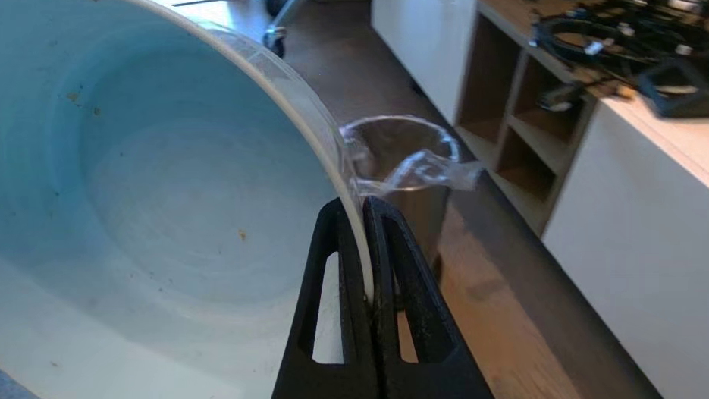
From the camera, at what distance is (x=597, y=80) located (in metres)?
0.742

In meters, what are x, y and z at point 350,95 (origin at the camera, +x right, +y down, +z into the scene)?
(-0.017, -0.325, 1.551)

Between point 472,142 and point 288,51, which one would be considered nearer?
point 472,142

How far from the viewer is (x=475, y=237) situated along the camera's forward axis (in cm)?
109.0

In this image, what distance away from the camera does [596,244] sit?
81.2 cm

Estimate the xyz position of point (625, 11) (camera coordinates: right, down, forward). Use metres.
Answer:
(0.457, -0.318, 0.878)

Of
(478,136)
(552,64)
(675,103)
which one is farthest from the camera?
(478,136)

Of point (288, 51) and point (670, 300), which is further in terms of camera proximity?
point (288, 51)

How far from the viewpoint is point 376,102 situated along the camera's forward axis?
4.965 feet

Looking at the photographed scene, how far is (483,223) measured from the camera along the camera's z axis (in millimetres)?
1122

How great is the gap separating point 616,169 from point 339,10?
4.991ft

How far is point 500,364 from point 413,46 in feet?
2.867

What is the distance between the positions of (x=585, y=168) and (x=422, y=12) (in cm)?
66.7

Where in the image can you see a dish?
[178,186]

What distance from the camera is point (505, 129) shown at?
3.218 ft

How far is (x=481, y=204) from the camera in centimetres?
117.1

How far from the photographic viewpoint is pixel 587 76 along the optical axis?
756mm

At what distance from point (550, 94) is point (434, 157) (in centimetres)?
18.3
